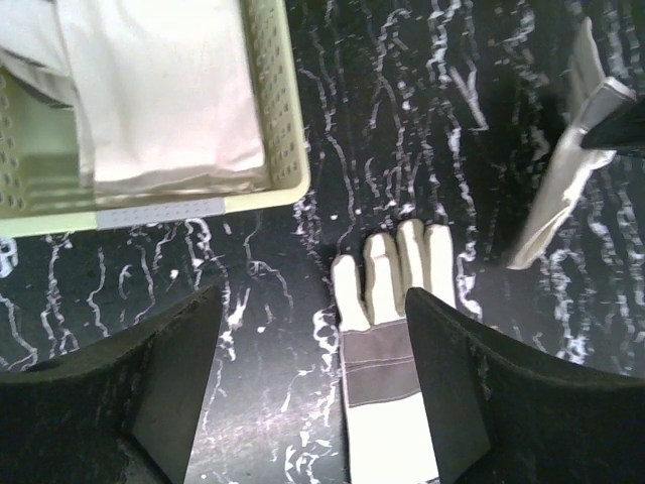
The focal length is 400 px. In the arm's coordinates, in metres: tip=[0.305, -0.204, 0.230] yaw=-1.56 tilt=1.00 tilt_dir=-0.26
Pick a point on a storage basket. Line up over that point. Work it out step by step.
Storage basket: at (287, 151)
Going straight down, the gripper lands at: (223, 283)
Gap right in the image: about 0.037 m
Gap up in the image: about 0.105 m
Image right, in the arm's axes = (cos(yaw), sin(yaw)) = (cos(-1.56), sin(-1.56)) = (0.011, -1.000)
Image up, in the arm's axes = (-sin(yaw), cos(yaw)) = (1.000, 0.011)
Move = gap right * image right + gap up * image up = 0.037 * (0.011, -1.000) + 0.105 * (1.000, 0.011) = (0.105, -0.036) m
Target = tip + move = (0.305, -0.204) + (0.105, -0.036) = (0.410, -0.240) m
Length of the move = sqrt(0.105^2 + (-0.036)^2) = 0.111 m
Lined up to begin with (within 0.02 m)? 0.111 >= 0.02, so no
